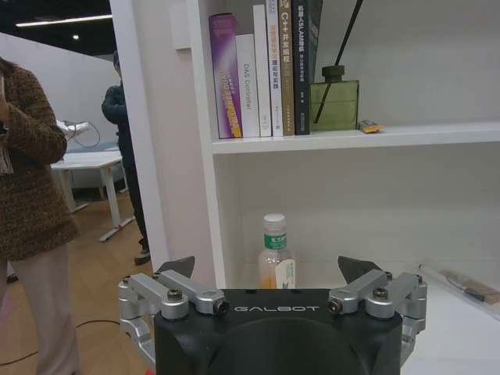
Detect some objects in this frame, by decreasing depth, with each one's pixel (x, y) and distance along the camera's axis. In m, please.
1. white table: [104, 162]; 2.962 m
2. clear plastic package: [477, 287]; 0.625 m
3. green glass diffuser bottle: [334, 101]; 0.569 m
4. plastic bottle: [276, 265]; 0.554 m
5. small yellow packet: [367, 126]; 0.523 m
6. white table: [458, 337]; 0.521 m
7. white book: [276, 68]; 0.508 m
8. white book: [262, 60]; 0.508 m
9. white book: [244, 44]; 0.506 m
10. purple book: [223, 26]; 0.504 m
11. brown book: [285, 17]; 0.486 m
12. black book: [306, 14]; 0.484 m

